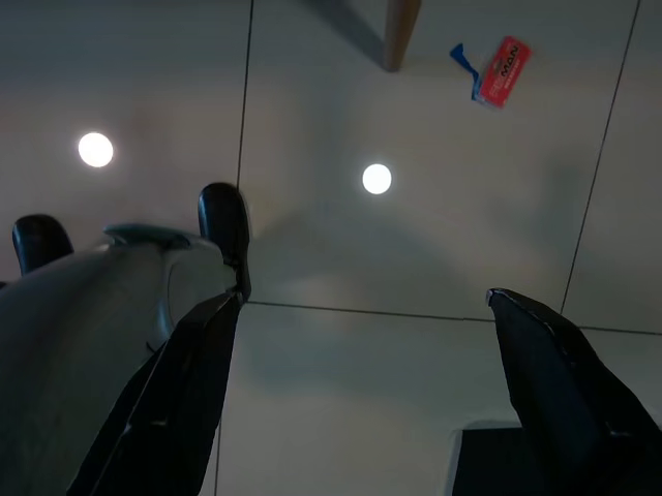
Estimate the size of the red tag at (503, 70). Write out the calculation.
Physical span ≈ 9.8 cm
Edges: (487, 102), (519, 41)
Span in pixels = sqrt((519 - 487)^2 + (102 - 41)^2) = 69 px
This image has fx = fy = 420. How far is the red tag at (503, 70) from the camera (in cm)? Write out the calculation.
Distance from the camera = focal length * physical span / span in pixels = 420 * 9.8 / 69 = 59.7 cm
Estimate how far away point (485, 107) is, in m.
0.636
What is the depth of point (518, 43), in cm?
61.9
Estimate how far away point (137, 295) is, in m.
0.239
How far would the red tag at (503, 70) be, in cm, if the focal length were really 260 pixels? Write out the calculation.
Distance from the camera = focal length * physical span / span in pixels = 260 * 9.8 / 69 = 36.9 cm
